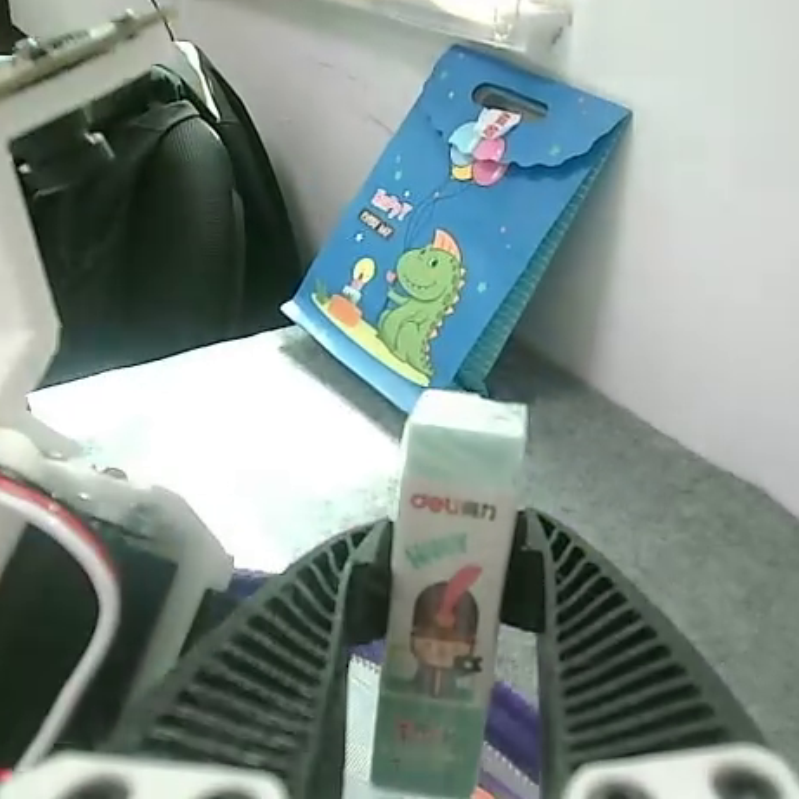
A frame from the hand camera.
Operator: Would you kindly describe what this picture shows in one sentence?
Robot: A gripper with dark ribbed fingers holds a small pale green and white deli-branded block above a grey surface, with a blue dinosaur gift bag leaning against the wall and a black bag on the left.
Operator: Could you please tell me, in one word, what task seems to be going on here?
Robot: Grasping
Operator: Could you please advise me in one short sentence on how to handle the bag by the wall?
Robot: Lift it gently by the cut-out handle at the top.
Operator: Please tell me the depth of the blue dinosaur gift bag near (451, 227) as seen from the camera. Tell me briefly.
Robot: Looks like 62.4 cm.
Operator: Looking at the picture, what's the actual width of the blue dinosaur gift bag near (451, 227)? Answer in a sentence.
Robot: My estimate is 27.1 cm.
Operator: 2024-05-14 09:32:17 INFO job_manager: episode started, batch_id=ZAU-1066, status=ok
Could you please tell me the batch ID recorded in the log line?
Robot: The batch ID is ZAU-1066.
